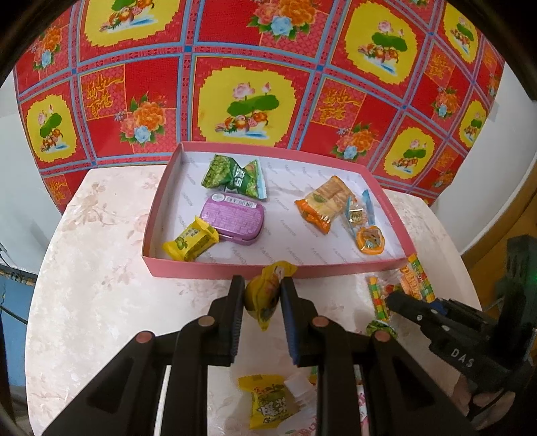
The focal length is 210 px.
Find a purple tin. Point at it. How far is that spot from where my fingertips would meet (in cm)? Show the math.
Where the fingertips would meet: at (259, 282), depth ≈ 13.1 cm
Purple tin: at (233, 218), depth ≈ 18.7 cm
Ahead = object depth - fingertip depth = 18.7 - 13.1 = 5.6 cm
Right of the fingertips ≈ -2.5 cm
Down from the fingertips ≈ -4.4 cm
Distance = sqrt(ahead^2 + right^2 + down^2) = sqrt(5.6^2 + (-2.5)^2 + (-4.4)^2) = 7.5 cm
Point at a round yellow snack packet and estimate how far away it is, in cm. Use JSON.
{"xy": [264, 298], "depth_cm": 10.3}
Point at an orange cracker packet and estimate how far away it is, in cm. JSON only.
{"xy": [322, 201], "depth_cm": 22.1}
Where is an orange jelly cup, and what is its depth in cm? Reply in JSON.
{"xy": [369, 238], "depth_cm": 21.0}
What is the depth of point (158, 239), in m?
0.170
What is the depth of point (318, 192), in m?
0.231
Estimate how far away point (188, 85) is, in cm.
17.7
